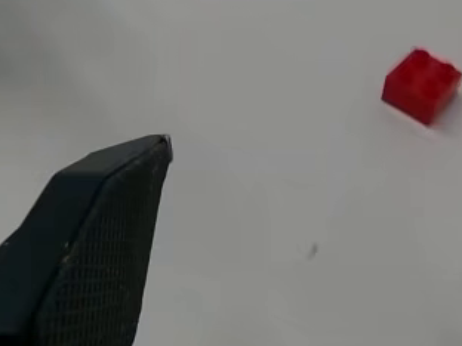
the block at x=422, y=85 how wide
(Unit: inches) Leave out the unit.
1.3
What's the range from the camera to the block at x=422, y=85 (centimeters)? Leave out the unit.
30.3
